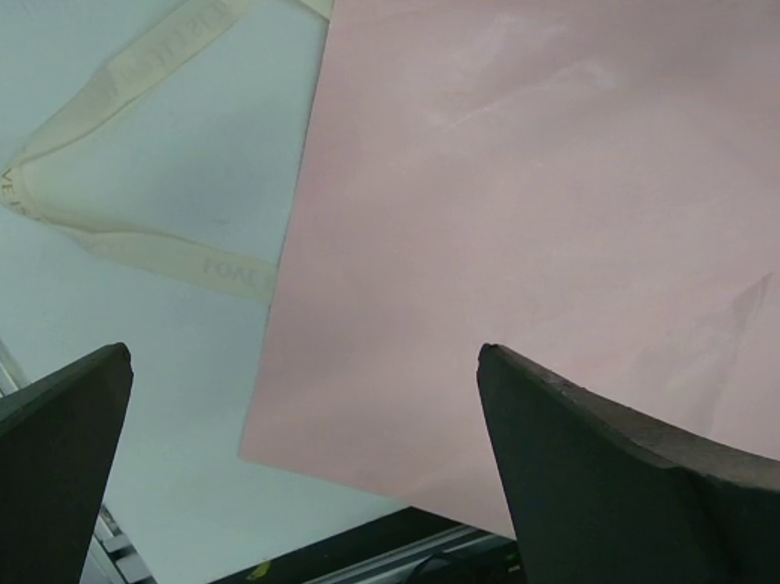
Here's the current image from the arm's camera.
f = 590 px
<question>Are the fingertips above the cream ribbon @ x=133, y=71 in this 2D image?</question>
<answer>no</answer>
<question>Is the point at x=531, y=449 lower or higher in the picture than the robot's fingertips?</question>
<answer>lower</answer>
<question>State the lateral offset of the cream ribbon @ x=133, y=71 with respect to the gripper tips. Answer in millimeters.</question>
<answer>left by 98 mm</answer>
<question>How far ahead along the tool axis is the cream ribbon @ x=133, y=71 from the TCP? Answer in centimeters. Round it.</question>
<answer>22 cm</answer>
